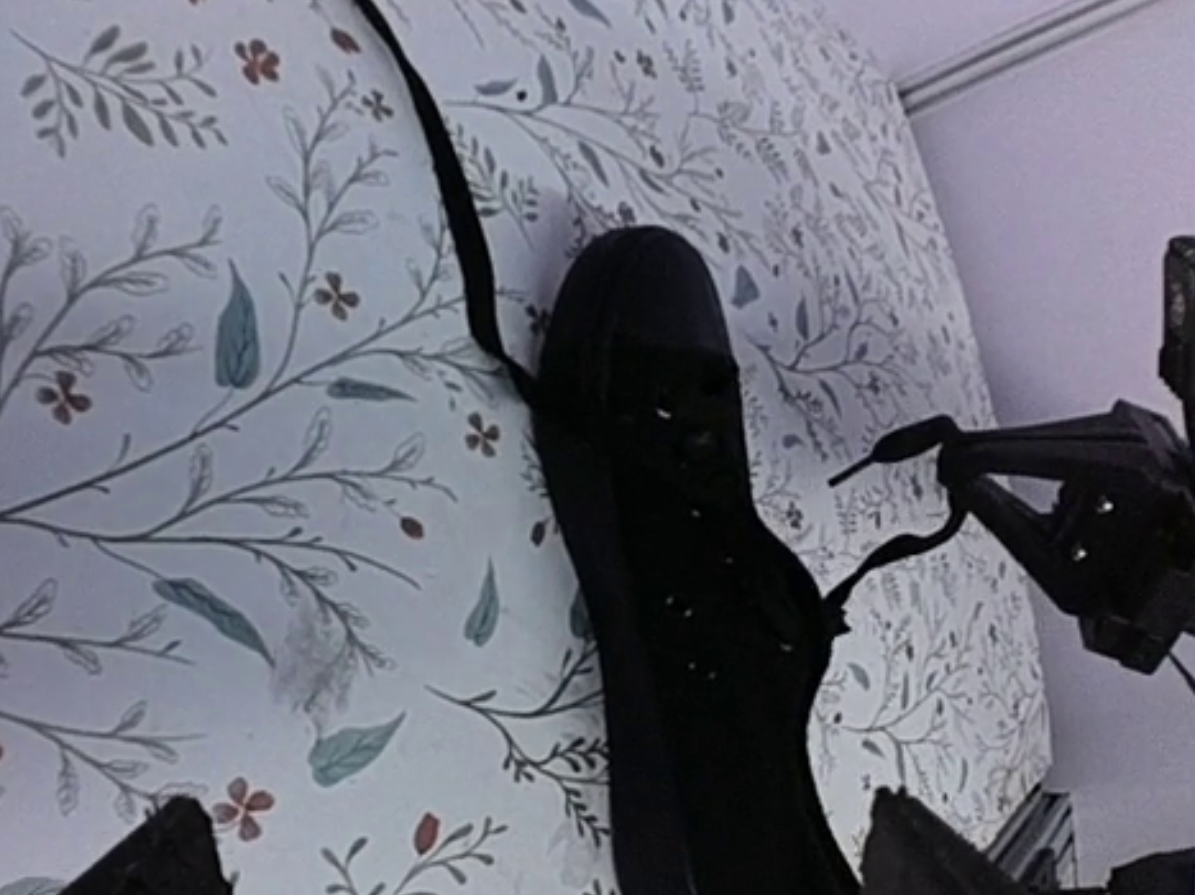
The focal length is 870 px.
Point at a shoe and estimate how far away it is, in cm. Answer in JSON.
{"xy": [715, 627], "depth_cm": 25.3}
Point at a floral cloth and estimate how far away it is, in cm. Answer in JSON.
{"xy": [134, 484], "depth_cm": 18.6}
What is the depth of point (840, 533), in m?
0.428
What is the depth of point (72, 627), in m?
0.166
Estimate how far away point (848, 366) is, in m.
0.493
